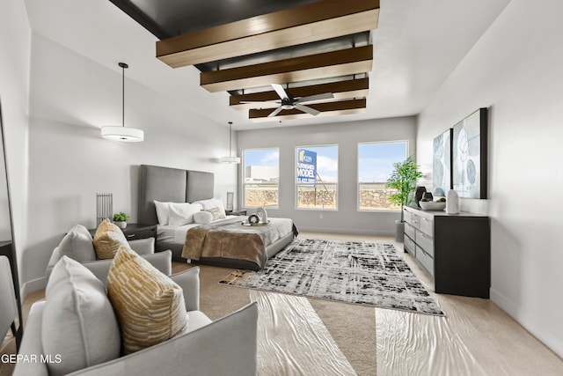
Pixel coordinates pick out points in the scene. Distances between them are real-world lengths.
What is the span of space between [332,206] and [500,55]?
4603mm

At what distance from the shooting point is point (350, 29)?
234cm

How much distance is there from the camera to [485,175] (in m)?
2.77

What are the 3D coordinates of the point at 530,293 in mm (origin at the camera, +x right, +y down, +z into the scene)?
(2023, 856, 2088)

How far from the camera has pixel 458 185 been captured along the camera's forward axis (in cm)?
337

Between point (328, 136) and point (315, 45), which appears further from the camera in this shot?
point (328, 136)

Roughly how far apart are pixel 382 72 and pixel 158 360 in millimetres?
4094

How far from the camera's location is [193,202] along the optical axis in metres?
5.34

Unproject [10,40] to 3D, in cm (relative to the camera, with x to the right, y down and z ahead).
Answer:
(-223, -121, 212)

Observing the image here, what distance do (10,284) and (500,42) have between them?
4466mm

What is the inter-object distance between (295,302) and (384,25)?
2.93 m

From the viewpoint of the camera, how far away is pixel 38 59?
290cm

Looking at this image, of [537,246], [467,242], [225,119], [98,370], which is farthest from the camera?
[225,119]

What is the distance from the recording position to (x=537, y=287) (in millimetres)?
2020

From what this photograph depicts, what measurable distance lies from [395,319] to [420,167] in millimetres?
4248

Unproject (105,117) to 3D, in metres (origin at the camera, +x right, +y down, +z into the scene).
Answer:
(-2.52, -1.01, 3.68)

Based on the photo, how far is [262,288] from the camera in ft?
9.59

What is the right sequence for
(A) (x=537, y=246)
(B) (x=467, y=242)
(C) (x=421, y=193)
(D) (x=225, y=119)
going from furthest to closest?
(D) (x=225, y=119), (C) (x=421, y=193), (B) (x=467, y=242), (A) (x=537, y=246)

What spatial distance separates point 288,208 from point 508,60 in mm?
5313

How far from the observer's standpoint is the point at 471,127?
9.91ft

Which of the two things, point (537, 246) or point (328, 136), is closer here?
point (537, 246)

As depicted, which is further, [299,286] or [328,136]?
[328,136]

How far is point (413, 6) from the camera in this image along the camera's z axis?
7.87 feet
